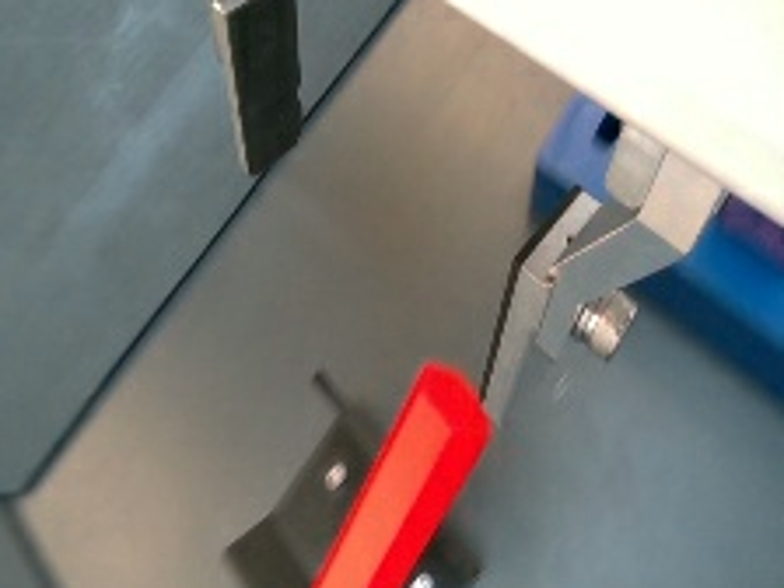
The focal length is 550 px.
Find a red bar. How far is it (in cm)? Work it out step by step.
Location: (442, 428)
Opposite edges: (352, 507), (424, 543)
Apparent size = √((424 − 352)² + (543 − 507)²) = 80 px
Actual size ≈ 3.8 cm
Distance = focal length × actual size ÷ apparent size = 550 × 3.8 ÷ 80 = 26.1 cm
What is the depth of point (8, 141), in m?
0.37
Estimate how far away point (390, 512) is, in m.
0.26
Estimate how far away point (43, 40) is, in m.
0.36
